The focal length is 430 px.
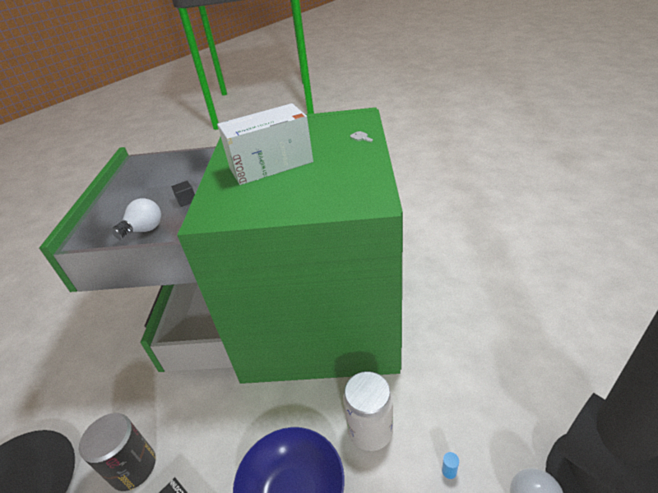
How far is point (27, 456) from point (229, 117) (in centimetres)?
139.5

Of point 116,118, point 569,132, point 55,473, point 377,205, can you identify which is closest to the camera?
point 377,205

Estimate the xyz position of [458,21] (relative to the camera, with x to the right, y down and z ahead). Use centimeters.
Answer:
(77.2, -134.1, 255.2)

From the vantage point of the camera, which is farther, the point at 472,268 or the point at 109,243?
the point at 472,268

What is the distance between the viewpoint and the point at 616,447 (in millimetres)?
498

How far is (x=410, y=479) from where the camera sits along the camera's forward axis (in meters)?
0.638

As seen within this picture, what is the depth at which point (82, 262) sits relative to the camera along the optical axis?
634 millimetres

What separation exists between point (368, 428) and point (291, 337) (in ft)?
0.608

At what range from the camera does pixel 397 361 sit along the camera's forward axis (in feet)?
2.463

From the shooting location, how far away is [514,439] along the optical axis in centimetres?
66.7

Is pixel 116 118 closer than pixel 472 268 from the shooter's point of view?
No

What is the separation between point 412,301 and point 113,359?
0.626 meters

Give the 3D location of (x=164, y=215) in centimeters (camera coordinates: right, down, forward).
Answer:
(-31.1, -5.8, 81.1)

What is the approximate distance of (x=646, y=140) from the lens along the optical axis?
1.304 metres

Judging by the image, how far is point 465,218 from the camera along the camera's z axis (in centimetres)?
110.1

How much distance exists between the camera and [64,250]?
0.638 metres

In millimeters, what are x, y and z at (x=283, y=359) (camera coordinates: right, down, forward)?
(-80, 197, 747)

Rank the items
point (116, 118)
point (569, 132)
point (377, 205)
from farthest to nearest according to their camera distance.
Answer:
point (116, 118) > point (569, 132) > point (377, 205)

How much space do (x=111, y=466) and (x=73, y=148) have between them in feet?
4.863

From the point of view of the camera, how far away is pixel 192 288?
95.5 centimetres

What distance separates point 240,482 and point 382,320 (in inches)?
12.57

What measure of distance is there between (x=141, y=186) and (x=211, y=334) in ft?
1.111
